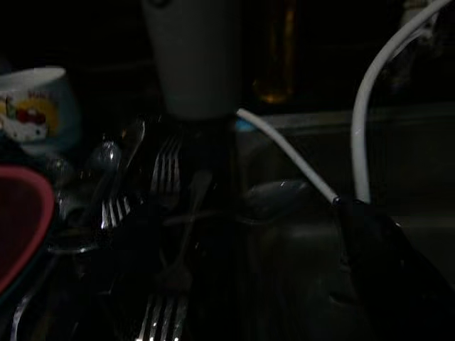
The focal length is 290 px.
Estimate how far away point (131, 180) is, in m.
0.251
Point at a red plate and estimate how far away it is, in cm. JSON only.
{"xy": [25, 192], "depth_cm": 24.8}
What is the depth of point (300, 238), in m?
0.474
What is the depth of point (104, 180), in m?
0.257
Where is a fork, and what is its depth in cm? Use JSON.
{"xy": [165, 185], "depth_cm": 24.6}
